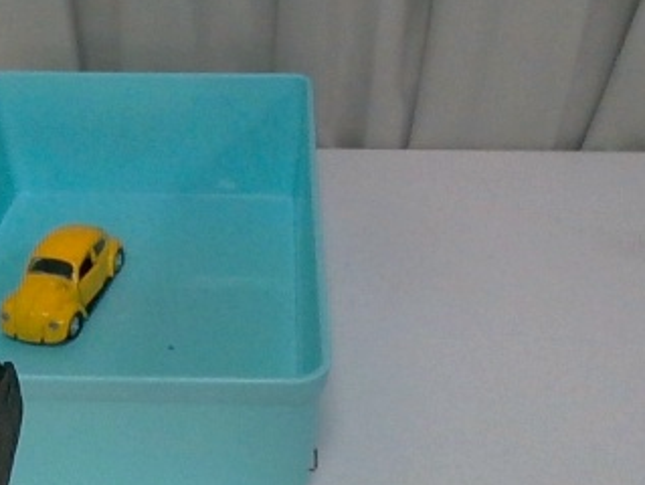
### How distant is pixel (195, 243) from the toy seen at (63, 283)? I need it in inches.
4.8 in

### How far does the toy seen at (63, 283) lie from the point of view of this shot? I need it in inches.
18.3 in

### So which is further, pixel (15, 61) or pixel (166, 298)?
pixel (15, 61)

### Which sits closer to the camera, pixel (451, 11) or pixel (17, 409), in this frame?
pixel (17, 409)

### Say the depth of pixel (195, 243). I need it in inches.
22.4 in

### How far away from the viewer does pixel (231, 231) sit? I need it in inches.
23.0 in

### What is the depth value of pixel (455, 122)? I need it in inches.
26.3 in

